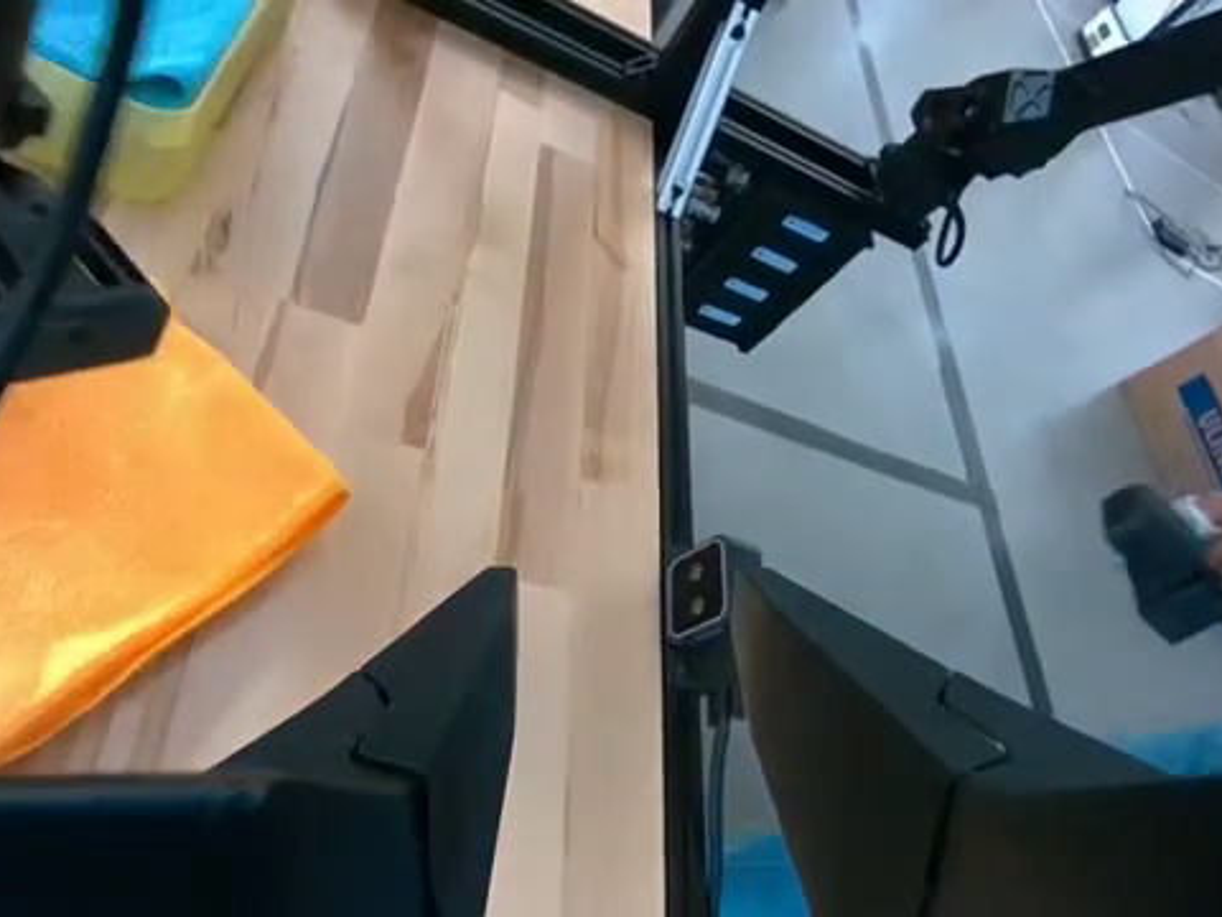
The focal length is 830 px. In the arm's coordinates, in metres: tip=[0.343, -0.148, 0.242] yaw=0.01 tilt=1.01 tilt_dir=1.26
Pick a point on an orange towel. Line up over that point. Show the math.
Orange towel: pixel (141, 487)
Where the gripper would land: (279, 864)
Offset right in the picture ≈ -0.084 m
Offset up in the picture ≈ 0.137 m
Picture right, in the arm's axes = (cos(yaw), sin(yaw)) = (cos(0.01), sin(0.01)) = (1.000, 0.010)
Picture up, in the arm's axes = (-sin(yaw), cos(yaw)) = (-0.010, 1.000)
Move = offset right * picture right + offset up * picture up = -0.084 * (1.000, 0.010) + 0.137 * (-0.010, 1.000) = (-0.085, 0.136) m
Target = tip + move = (0.343, -0.148) + (-0.085, 0.136) = (0.258, -0.012) m
Length of the move = sqrt((-0.085)^2 + 0.136^2) = 0.160 m
Lined up before the move (within 0.02 m)? 0.160 >= 0.02, so no
